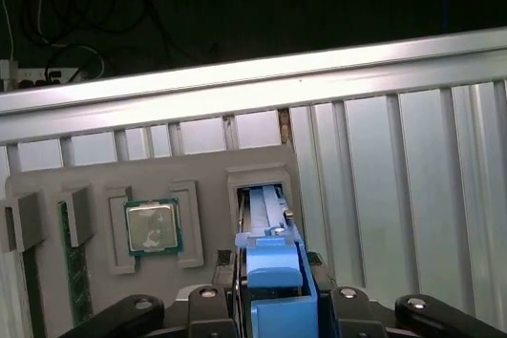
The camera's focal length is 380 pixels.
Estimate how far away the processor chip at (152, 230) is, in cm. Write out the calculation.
Actual size ≈ 3.5 cm
Edge pixels: (150, 201), (155, 252)
Size in the image = √((155 − 150)² + (252 − 201)²) = 51 px
Depth = focal length × actual size ÷ size in the image = 380 × 3.5 ÷ 51 = 26.1 cm
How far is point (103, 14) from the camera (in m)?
1.068
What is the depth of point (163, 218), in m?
0.253
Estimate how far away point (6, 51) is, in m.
1.073
